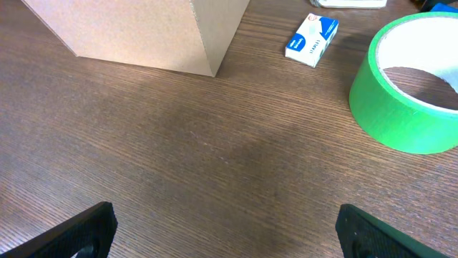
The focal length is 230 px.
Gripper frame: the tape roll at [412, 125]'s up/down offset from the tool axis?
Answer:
Up 0.011 metres.
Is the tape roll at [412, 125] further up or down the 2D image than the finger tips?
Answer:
Up.
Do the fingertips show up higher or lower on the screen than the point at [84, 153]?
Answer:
Lower.
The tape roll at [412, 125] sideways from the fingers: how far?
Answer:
Right 0.120 metres.
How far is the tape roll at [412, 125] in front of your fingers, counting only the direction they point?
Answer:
0.065 metres.
